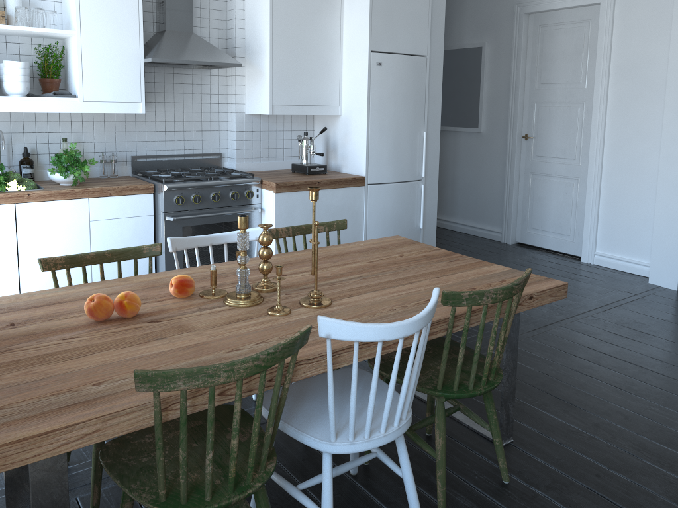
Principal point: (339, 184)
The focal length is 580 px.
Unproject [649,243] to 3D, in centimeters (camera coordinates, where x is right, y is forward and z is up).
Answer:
(264, 496, -50)

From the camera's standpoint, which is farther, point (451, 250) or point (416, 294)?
point (451, 250)

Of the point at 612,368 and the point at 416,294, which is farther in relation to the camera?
the point at 612,368

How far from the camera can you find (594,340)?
3589 mm

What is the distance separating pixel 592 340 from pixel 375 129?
2055 mm

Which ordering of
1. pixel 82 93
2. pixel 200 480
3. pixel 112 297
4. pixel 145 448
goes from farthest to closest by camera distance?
pixel 82 93
pixel 112 297
pixel 145 448
pixel 200 480

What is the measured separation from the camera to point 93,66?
3612 mm

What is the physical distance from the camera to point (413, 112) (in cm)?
460

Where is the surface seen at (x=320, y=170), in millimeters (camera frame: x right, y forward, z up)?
(-140, 4481, 104)

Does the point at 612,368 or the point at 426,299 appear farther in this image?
the point at 612,368

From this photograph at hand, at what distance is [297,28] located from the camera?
14.0ft

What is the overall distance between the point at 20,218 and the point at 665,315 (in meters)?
4.22

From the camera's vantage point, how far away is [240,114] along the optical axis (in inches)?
177

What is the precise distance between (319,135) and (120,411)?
370 centimetres

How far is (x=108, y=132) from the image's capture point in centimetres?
408

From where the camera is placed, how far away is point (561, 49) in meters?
5.56

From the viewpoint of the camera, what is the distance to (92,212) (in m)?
3.59

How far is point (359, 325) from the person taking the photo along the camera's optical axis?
1.56 metres

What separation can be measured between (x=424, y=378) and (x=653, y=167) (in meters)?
3.75

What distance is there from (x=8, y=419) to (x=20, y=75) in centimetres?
269

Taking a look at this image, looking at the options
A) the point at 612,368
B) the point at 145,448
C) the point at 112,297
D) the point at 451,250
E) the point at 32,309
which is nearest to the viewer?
the point at 145,448

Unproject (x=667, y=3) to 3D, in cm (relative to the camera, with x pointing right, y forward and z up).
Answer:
(266, 473, 147)

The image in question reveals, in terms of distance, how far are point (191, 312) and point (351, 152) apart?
9.03 ft
